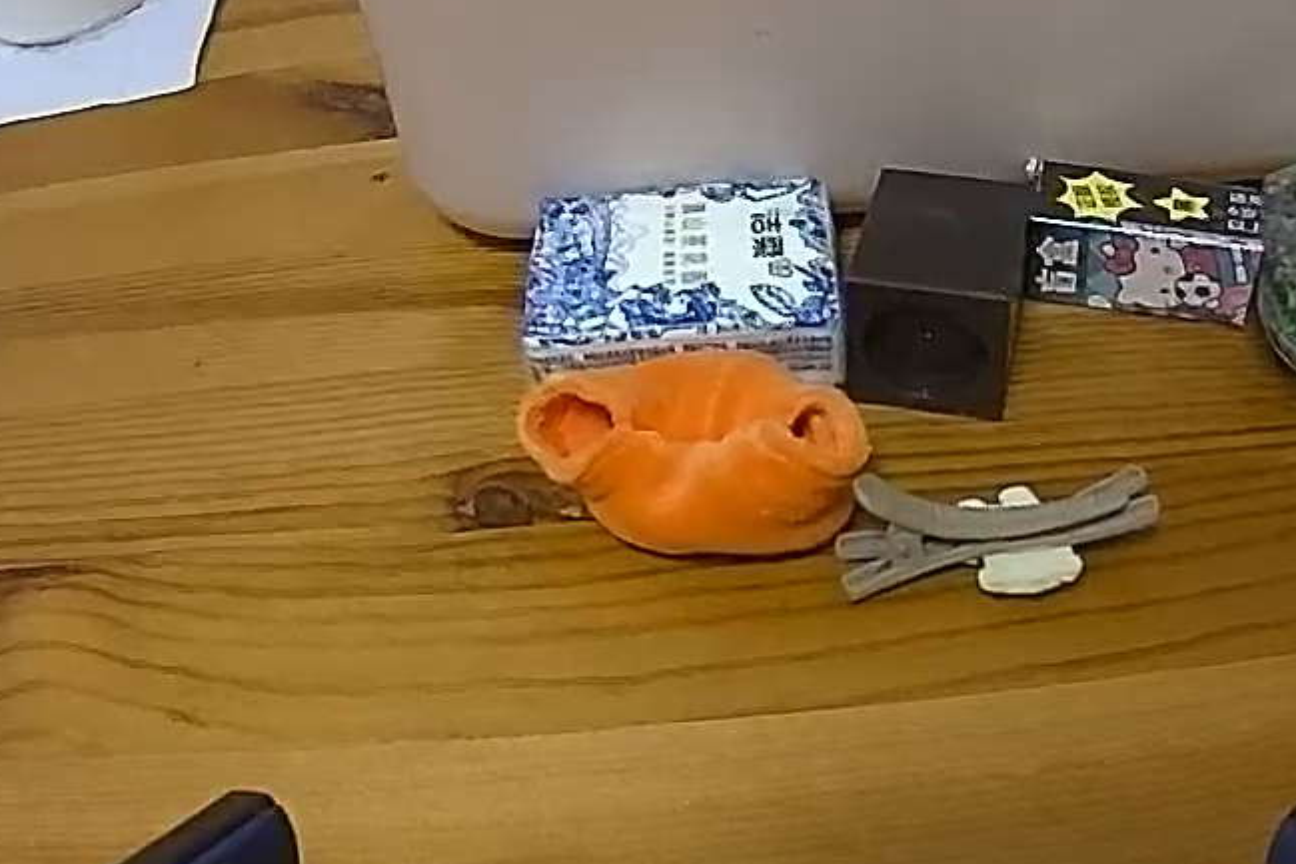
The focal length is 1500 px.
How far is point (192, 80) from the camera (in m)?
0.416
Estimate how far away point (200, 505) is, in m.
0.291
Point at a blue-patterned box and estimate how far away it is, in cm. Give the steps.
Location: (687, 274)
Edges: (524, 281), (837, 281)
Span in the image = 837 - 524 = 313 px
Actual span ~ 6.5 cm
Depth = focal length * actual span / span in the image = 1500 * 6.5 / 313 = 31.2 cm
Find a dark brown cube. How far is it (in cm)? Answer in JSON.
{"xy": [937, 316], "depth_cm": 28.5}
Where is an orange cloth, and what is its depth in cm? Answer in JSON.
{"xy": [693, 463], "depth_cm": 26.6}
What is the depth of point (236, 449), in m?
0.301
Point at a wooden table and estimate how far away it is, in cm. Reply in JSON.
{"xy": [88, 591], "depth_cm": 27.6}
